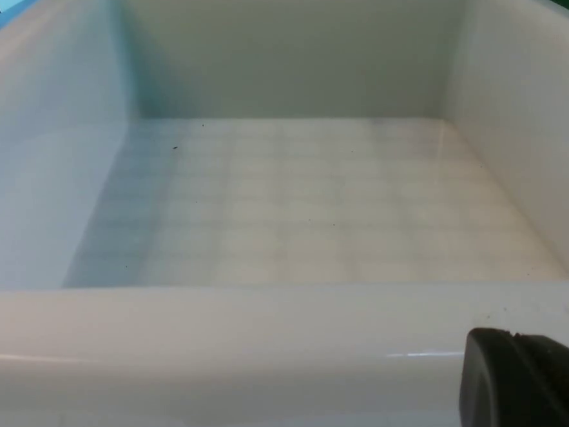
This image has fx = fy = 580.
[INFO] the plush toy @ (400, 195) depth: No plush toy in this image
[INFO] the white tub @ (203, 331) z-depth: 12.6 centimetres
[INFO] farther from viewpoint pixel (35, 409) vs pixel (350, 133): Pixel (350, 133)
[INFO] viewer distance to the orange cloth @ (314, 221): Not visible
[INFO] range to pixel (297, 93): 58.1 centimetres
